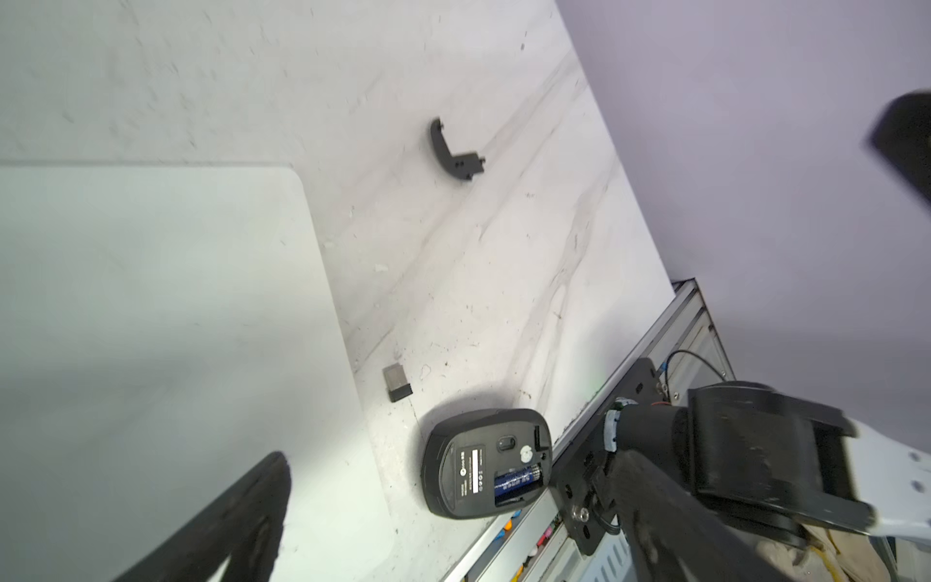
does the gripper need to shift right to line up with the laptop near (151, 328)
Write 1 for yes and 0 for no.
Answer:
0
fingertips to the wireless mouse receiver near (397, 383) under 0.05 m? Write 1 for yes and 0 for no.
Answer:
0
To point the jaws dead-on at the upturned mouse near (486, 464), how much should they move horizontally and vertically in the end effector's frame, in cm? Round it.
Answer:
right by 2 cm, then down by 10 cm
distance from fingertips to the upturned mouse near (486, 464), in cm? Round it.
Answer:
approximately 13 cm
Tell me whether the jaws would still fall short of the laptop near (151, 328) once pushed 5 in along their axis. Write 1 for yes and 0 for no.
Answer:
0
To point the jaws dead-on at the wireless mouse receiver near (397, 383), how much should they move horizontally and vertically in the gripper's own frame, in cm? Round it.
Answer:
left by 4 cm, then down by 6 cm
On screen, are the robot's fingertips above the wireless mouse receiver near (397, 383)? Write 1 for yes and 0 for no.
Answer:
0
